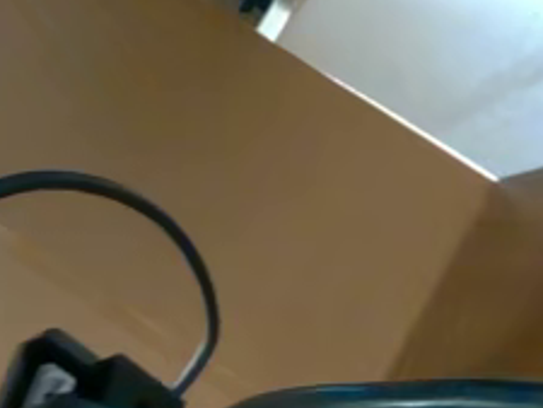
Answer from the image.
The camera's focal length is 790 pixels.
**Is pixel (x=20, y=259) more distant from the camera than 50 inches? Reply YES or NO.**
NO.

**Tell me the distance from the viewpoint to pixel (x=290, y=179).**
42.2 inches.

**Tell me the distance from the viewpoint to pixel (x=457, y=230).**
43.9 inches.

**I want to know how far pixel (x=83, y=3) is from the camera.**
41.4 inches.

